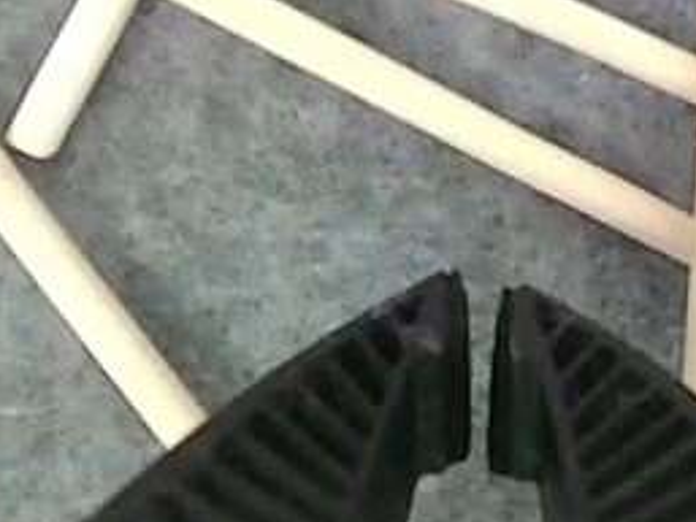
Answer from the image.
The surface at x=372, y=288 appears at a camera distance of 15.0 cm.
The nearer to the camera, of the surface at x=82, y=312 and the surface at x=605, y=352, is the surface at x=605, y=352.
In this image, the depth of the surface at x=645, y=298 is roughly 15.0 cm.
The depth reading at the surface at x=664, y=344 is 15.1 cm.
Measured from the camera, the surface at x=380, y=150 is 14.9 cm away.
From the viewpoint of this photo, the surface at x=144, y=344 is 14.5 cm away.
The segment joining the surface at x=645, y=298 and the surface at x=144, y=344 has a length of 5.9 cm.
